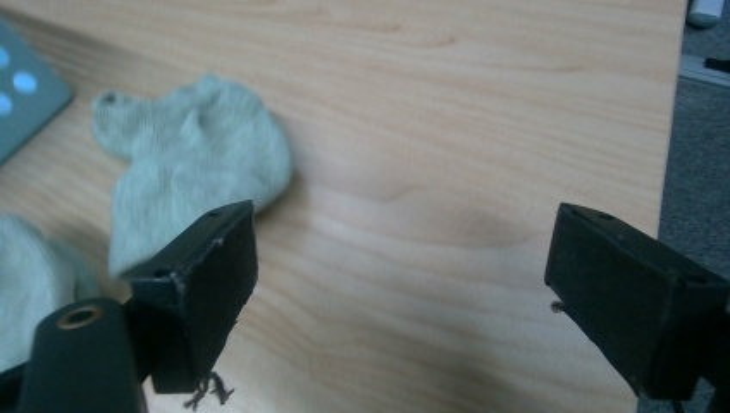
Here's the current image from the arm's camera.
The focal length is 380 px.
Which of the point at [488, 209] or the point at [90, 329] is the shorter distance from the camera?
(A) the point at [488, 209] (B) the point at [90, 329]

B

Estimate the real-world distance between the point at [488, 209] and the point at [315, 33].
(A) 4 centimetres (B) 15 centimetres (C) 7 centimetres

B

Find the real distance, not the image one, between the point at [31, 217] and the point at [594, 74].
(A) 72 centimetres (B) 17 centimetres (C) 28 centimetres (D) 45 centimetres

C

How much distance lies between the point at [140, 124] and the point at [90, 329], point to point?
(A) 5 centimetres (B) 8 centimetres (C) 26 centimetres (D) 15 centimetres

D

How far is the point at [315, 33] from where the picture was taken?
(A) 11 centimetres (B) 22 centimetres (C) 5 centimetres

B

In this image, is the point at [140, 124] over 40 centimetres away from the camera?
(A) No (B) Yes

A

